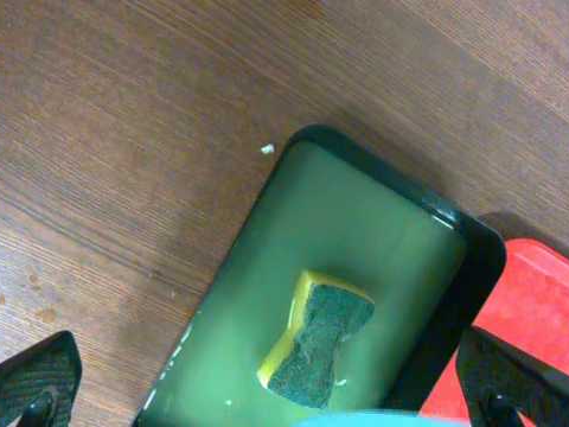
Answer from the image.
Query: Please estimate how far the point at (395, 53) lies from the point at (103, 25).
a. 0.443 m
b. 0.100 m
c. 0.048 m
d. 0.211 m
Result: d. 0.211 m
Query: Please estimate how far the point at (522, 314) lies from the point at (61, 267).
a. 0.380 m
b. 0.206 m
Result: a. 0.380 m
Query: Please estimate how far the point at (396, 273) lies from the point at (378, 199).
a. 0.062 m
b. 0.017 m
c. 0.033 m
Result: a. 0.062 m
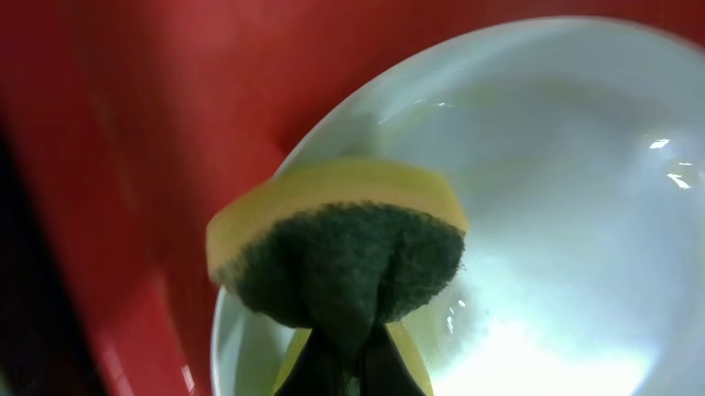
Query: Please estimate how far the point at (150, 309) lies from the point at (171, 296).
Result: 0.008 m
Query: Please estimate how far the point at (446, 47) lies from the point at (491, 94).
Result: 0.019 m
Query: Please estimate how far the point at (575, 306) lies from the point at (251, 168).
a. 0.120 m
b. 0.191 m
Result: a. 0.120 m
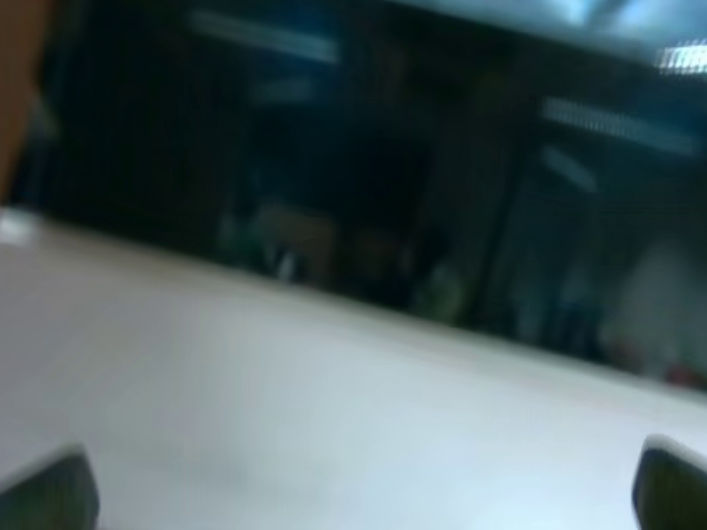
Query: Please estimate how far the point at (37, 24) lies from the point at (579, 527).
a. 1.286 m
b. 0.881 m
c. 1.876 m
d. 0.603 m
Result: b. 0.881 m
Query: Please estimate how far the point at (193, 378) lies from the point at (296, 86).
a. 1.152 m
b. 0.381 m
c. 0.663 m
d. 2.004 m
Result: b. 0.381 m
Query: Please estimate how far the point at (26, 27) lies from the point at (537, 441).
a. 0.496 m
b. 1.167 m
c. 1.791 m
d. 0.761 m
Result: d. 0.761 m
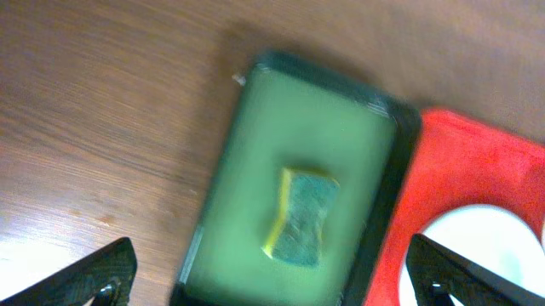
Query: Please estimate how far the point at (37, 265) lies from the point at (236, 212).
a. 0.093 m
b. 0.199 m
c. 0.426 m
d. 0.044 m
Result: b. 0.199 m
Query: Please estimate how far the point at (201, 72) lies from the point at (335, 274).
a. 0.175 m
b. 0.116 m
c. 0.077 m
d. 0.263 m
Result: d. 0.263 m
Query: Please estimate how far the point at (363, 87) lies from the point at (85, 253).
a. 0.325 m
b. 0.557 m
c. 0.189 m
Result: a. 0.325 m
